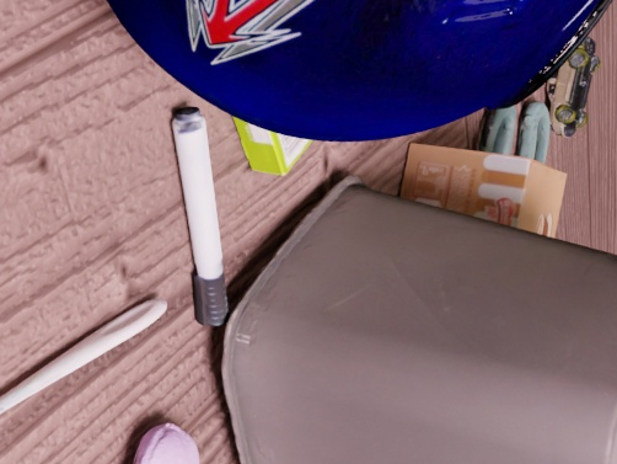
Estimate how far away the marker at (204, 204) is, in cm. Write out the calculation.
Edge pixels: (186, 106), (215, 327)
Actual size across the view ≈ 12.3 cm
Size in pixels = √((215 − 186)² + (327 − 106)²) = 223 px
Focal length ≈ 1130 px
Distance = focal length × actual size ÷ size in pixels = 1130 × 12.3 ÷ 223 = 62.3 cm
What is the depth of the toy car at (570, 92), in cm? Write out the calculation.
Edge pixels: (589, 36), (565, 137)
Actual size across the view ≈ 9.2 cm
Size in pixels = √((589 − 565)² + (137 − 36)²) = 104 px
Distance = focal length × actual size ÷ size in pixels = 1130 × 9.2 ÷ 104 = 100.0 cm
